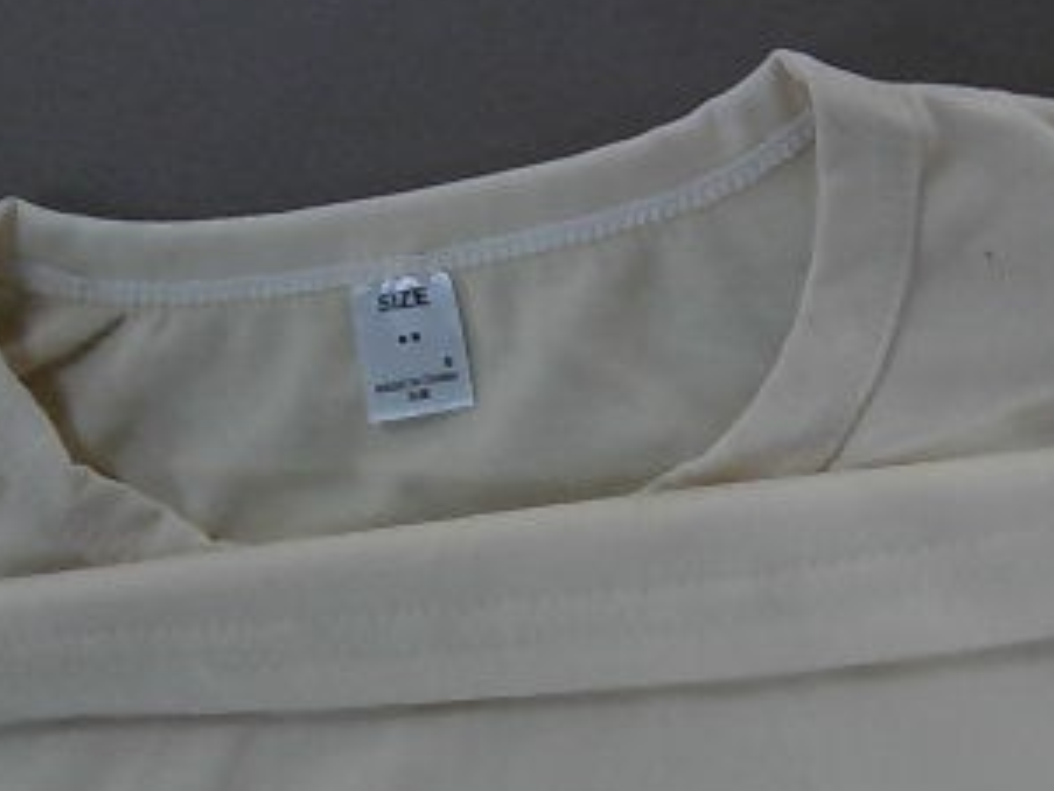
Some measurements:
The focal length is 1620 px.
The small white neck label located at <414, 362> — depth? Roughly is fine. Approximately 31 centimetres.
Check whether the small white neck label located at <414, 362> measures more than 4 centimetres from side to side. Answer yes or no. No.
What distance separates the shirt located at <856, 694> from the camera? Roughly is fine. Approximately 31 centimetres.
